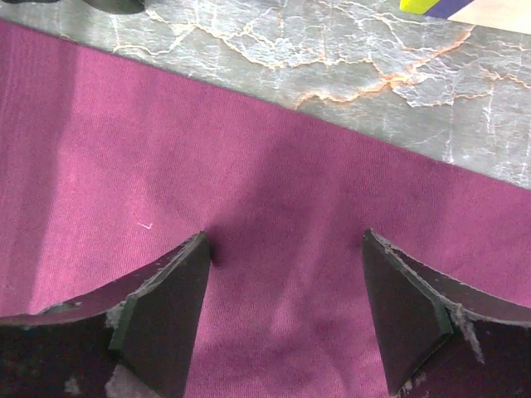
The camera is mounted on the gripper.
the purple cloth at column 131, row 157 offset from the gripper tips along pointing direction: 26 mm
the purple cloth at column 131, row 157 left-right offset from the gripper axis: left: 64 mm
